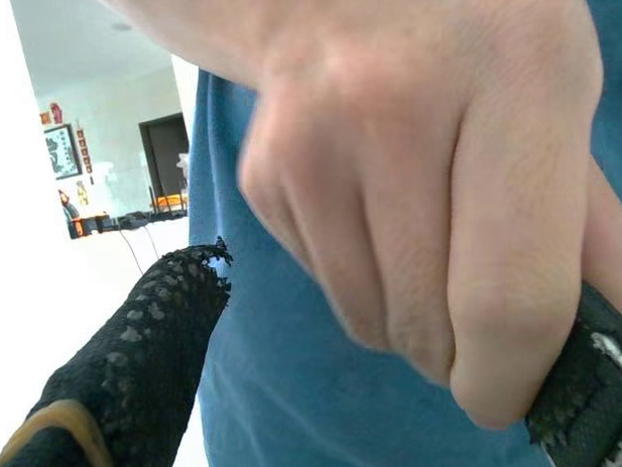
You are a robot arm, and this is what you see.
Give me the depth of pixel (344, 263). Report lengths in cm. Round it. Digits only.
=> 8
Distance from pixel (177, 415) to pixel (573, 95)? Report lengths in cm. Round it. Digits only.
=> 8
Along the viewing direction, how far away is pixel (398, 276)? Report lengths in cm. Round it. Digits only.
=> 8
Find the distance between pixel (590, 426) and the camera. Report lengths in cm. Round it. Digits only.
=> 6
